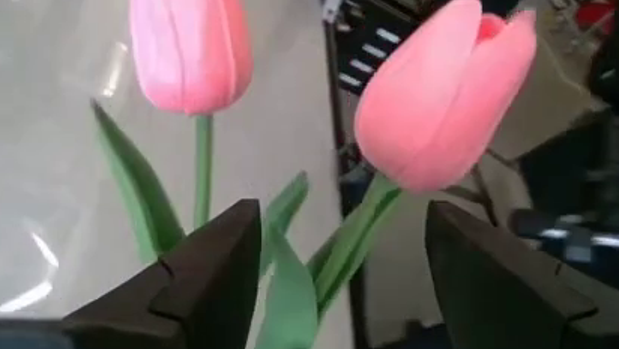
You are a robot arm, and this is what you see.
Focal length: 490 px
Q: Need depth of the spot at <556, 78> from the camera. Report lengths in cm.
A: Roughly 378.8 cm
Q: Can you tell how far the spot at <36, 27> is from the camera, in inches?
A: Roughly 18.1 in
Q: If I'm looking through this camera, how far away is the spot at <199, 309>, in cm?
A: Roughly 6.3 cm
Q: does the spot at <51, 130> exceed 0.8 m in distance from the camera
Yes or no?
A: No
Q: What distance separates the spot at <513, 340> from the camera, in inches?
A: Roughly 2.9 in
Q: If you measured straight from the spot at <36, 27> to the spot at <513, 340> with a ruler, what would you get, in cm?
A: Roughly 51.3 cm
